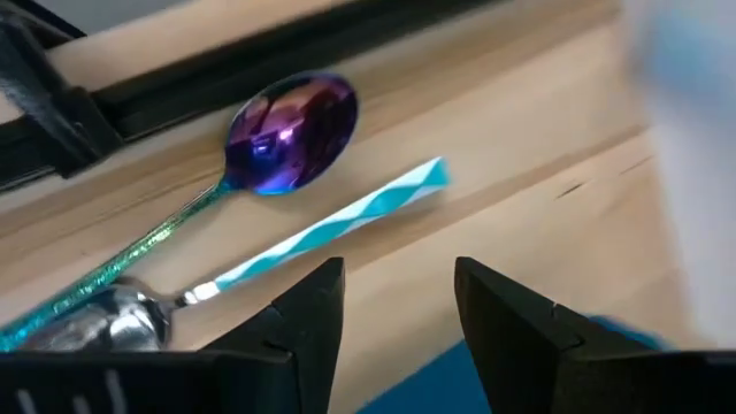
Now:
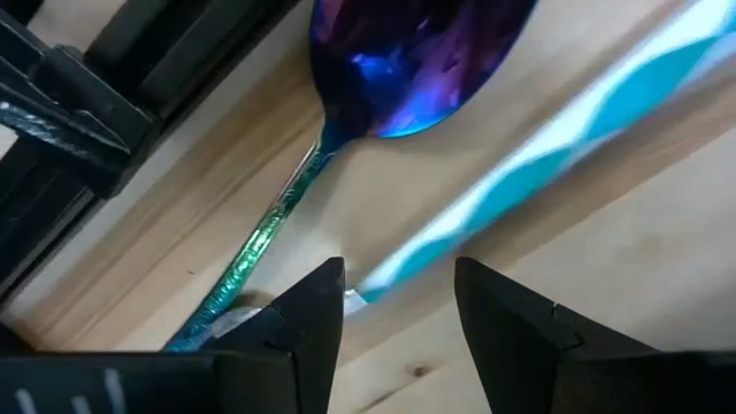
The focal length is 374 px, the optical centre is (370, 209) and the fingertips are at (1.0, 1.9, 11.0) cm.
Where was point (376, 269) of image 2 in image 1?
[231, 270]
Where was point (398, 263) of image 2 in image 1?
[246, 266]
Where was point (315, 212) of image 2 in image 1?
[200, 228]
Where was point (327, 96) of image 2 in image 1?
[230, 162]
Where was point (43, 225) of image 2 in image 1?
out of view
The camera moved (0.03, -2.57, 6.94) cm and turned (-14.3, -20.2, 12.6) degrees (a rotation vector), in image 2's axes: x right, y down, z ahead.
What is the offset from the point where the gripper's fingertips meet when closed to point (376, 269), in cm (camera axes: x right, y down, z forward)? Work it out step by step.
In image 1: (231, 270)
Lens distortion: small
Corrected for the turn = (231, 270) rotated by (14.3, 20.2, -12.6) degrees = (375, 188)
Parallax in y = 188 - 269 = -81 px
Pixels from centre = 188 - 209 = -21 px
Depth = (focal length * move down - pixels from centre * move ahead) / parallax = (374 * (-2.57) - (-21) * 6.94) / (-81) = (-961.18 - (-145.74)) / (-81) = -815.44 / (-81) = 10.1 cm
Right of the camera = (x - centre x) * depth / focal length = (376 - 370) * 10.1 / 374 = 0.2 cm
Down from the camera = (y - centre y) * depth / focal length = (269 - 209) * 10.1 / 374 = 1.6 cm
Offset = (right, down, depth) - fingertips = (0.2, 1.6, 10.1) - (1.0, 1.9, 11.0) = (-0.8, -0.3, -0.9) cm
Between the fingers? yes
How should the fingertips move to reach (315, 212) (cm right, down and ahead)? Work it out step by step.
In image 1: (200, 228)
Lens distortion: small
Corrected for the turn = (200, 228) rotated by (14.3, 20.2, -12.6) degrees = (339, 156)
Parallax in y = 156 - 212 = -56 px
Pixels from centre = 156 - 209 = -53 px
Depth = (focal length * move down - pixels from centre * move ahead) / parallax = (374 * (-2.57) - (-53) * 6.94) / (-56) = (-961.18 - (-367.82)) / (-56) = -593.36 / (-56) = 10.6 cm
Right of the camera = (x - centre x) * depth / focal length = (315 - 370) * 10.6 / 374 = -1.6 cm
Down from the camera = (y - centre y) * depth / focal length = (212 - 209) * 10.6 / 374 = 0.1 cm
Offset = (right, down, depth) - fingertips = (-1.6, 0.1, 10.6) - (1.0, 1.9, 11.0) = (-2.6, -1.8, -0.4) cm
Between the fingers? no
